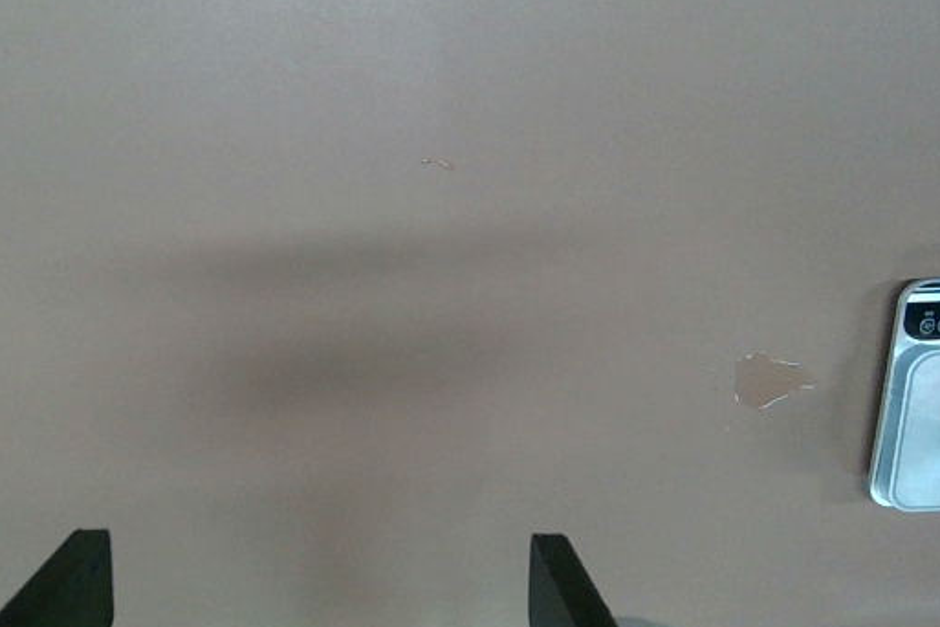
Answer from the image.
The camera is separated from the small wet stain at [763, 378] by 0.594 m.
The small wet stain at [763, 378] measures 0.056 m across.
